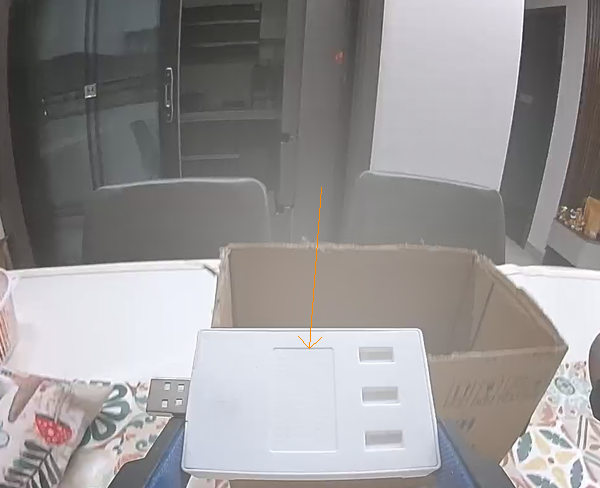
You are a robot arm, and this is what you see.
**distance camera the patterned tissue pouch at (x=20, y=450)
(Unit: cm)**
20.8

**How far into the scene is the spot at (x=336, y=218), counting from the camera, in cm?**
172.5

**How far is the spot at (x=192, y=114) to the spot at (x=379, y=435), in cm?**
332.9

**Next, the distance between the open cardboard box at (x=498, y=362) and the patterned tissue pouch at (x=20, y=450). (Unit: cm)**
34.6

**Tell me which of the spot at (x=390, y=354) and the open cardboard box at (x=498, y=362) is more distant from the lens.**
open cardboard box at (x=498, y=362)

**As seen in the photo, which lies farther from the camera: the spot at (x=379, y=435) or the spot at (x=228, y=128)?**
spot at (x=228, y=128)

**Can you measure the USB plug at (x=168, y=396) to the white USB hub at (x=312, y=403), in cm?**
4.8

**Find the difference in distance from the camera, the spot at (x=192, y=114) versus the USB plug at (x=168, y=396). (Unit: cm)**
295.7

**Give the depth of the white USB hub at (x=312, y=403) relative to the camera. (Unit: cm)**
10.2

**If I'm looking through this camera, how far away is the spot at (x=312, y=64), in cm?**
146.6

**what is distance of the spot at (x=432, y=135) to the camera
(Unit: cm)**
139.3

